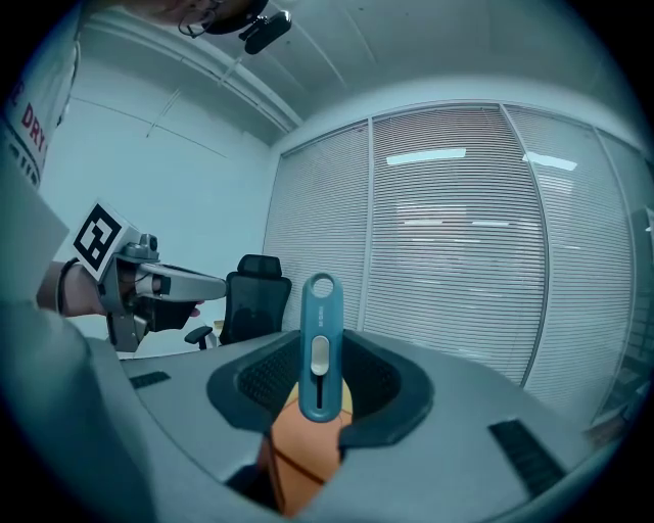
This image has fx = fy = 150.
Query: Depth estimate for the spot at pixel column 325, row 248, please.
a. 5.59 m
b. 12.21 m
c. 2.56 m
d. 1.17 m
Result: d. 1.17 m
Query: Is the spot at pixel column 212, row 336 less than 0.99 m away from where the picture was taken?
a. Yes
b. No
Result: b. No
Query: Checking: how far is the spot at pixel column 353, row 229 from my camera right now?
a. 1.61 m
b. 1.06 m
Result: b. 1.06 m
Query: Now find how far the spot at pixel column 212, row 336 is from the spot at pixel column 325, row 248.
a. 0.56 m
b. 0.92 m
c. 1.50 m
Result: c. 1.50 m
